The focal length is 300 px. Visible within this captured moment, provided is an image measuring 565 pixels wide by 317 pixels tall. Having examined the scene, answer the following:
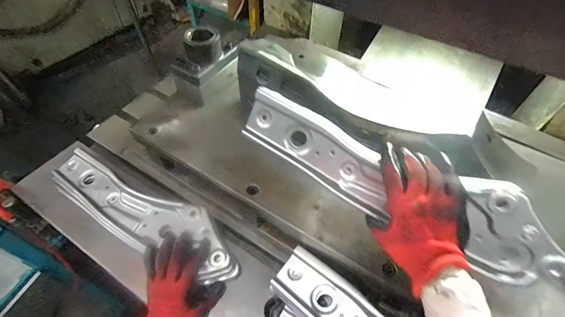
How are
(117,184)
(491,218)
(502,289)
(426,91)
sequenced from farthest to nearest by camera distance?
(426,91) > (117,184) > (502,289) > (491,218)

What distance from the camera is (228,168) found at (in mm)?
554

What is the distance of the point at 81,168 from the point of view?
0.648 metres

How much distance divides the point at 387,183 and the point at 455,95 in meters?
0.843

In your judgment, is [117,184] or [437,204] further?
[117,184]

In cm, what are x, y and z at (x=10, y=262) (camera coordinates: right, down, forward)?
(-76.7, 29.5, 84.8)

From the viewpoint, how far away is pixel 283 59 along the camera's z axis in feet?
1.740

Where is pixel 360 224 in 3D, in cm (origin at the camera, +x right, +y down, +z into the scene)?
(12.1, 10.4, 47.0)

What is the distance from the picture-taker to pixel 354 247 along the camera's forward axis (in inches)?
18.45

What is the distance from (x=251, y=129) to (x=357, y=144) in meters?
0.157

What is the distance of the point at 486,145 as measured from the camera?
44.5cm

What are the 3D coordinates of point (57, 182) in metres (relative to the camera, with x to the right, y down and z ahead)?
(-0.479, 0.051, 0.639)

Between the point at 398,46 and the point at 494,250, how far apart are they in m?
0.932

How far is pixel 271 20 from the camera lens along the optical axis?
964 millimetres

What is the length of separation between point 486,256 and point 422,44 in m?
0.961

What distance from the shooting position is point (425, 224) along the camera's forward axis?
325 millimetres

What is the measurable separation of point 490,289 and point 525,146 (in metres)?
0.332

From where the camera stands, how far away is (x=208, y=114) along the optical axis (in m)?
0.604

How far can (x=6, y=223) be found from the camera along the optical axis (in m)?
0.682

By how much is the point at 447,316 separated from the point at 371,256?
170mm

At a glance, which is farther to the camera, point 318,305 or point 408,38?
point 408,38

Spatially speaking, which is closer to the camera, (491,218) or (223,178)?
(491,218)

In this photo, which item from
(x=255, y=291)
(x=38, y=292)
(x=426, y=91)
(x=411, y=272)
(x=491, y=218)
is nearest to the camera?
(x=411, y=272)
